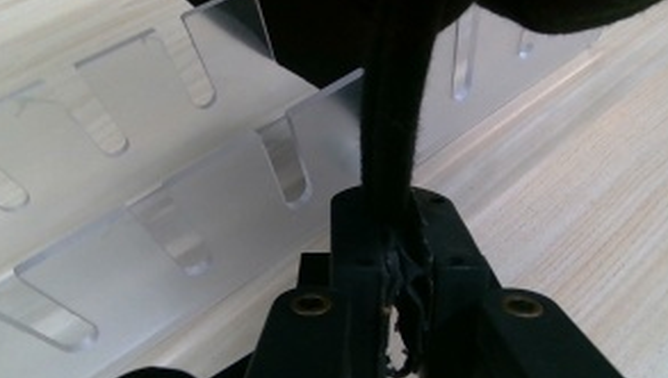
| depth to the point at <484, 165> | 220 millimetres |
| depth to the point at <26, 69> | 284 millimetres |
| depth to the point at <231, 342> | 177 millimetres |
| depth to the point at <213, 121> | 208 millimetres |
| depth to the point at <340, 260> | 82 millimetres |
